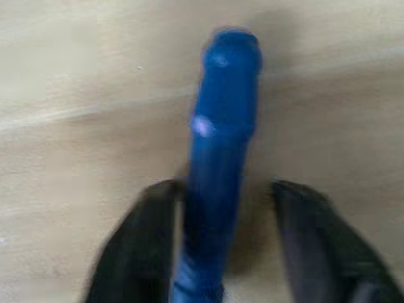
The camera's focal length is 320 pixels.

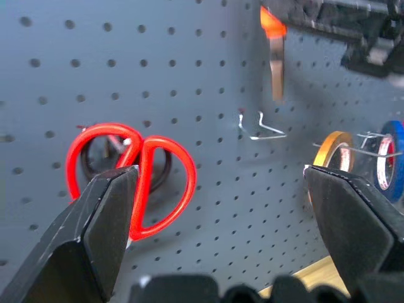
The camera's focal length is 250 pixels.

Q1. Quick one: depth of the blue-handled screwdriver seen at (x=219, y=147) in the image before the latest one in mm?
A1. 93 mm.

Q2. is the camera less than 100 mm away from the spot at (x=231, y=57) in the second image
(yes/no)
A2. No.

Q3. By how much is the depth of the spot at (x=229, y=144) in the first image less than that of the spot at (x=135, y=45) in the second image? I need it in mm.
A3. 117 mm.

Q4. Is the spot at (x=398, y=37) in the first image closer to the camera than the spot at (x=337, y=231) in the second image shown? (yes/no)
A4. No.

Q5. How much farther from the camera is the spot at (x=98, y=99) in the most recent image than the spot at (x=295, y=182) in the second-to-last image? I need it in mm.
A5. 103 mm.

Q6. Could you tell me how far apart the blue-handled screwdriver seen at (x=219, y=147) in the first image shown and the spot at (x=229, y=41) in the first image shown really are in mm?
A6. 32 mm.

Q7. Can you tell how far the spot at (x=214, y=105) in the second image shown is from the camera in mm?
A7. 258 mm.

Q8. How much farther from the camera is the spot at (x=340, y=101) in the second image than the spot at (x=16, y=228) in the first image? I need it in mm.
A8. 235 mm.

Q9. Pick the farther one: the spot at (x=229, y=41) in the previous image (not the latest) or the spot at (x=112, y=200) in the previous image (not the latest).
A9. The spot at (x=112, y=200) in the previous image (not the latest).

